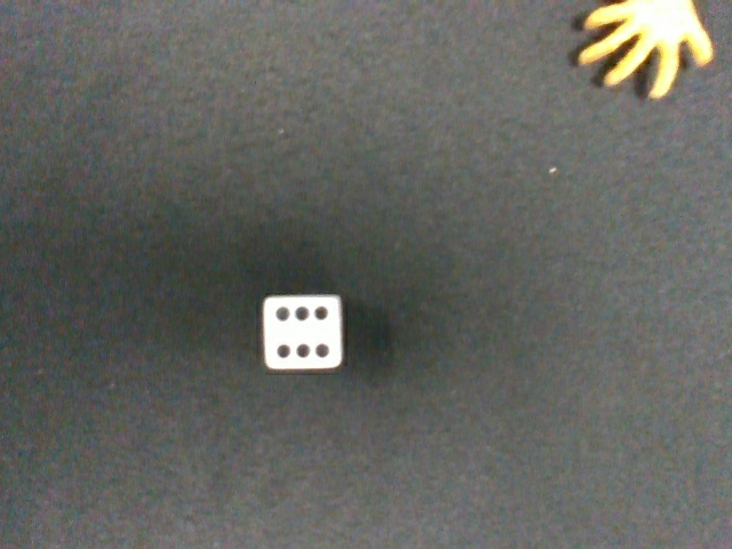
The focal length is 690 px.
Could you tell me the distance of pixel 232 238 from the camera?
168mm

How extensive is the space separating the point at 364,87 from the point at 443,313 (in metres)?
0.06

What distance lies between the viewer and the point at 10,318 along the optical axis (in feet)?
0.55

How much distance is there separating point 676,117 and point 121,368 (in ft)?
0.48

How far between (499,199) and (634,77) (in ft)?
0.14

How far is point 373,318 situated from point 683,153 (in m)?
0.08

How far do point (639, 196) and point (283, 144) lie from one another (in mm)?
86

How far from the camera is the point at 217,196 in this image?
6.63 inches

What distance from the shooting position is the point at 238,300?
0.17 metres

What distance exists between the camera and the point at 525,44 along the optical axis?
16.7cm

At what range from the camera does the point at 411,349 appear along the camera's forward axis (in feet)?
0.55

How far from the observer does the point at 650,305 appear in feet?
0.55

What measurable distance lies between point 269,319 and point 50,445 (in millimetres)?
65

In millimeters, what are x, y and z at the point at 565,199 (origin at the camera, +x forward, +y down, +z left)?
(167, -18, -47)

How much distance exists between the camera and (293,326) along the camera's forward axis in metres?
0.15

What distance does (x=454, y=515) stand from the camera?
168 millimetres

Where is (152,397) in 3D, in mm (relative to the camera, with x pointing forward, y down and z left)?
(169, 29, 52)

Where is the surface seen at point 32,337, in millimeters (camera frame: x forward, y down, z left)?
(169, 15, 81)
